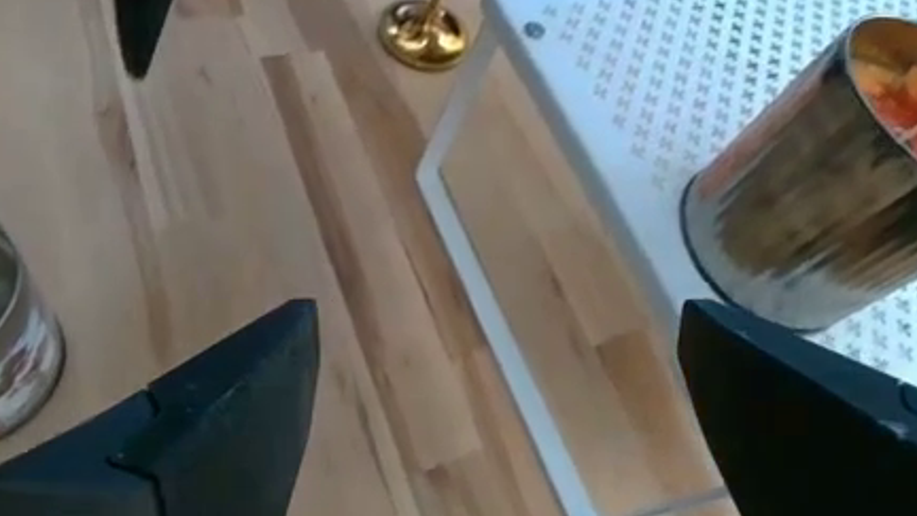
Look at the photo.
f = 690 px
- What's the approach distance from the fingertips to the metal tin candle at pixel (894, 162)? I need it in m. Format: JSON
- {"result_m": 0.087}
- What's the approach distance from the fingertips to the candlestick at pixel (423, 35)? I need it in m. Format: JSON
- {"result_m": 0.408}
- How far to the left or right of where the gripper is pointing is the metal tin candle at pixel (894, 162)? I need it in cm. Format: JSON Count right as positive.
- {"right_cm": 11.3}
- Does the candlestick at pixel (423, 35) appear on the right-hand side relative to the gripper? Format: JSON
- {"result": false}
